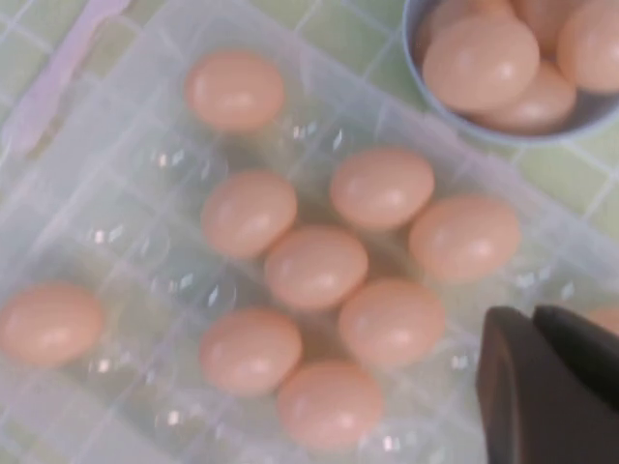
Check whether the egg at x=330, y=403 measures more than 0.036 metres from side to side. Yes.
